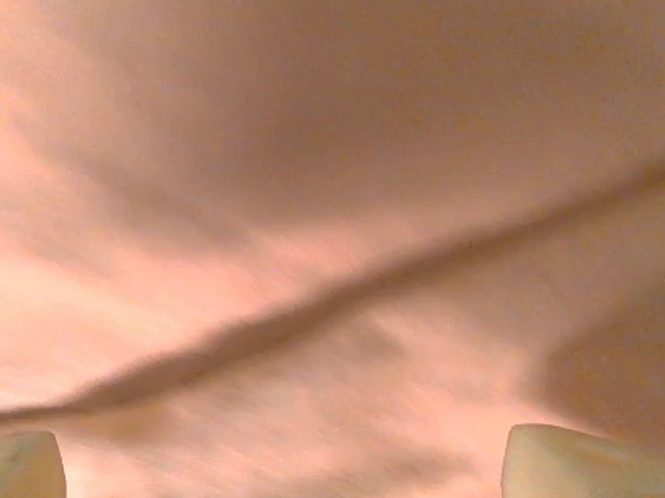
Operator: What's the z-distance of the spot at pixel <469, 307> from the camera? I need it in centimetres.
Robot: About 11.4 cm from the camera.
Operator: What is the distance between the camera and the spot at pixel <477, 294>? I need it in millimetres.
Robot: The spot at pixel <477, 294> sits about 113 mm away.
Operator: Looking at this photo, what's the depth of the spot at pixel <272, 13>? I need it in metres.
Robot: 0.106 m.
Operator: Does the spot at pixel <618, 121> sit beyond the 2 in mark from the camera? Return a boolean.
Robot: true
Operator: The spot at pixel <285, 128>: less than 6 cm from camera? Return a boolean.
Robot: false
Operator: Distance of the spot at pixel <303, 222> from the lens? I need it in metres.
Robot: That's 0.117 m.
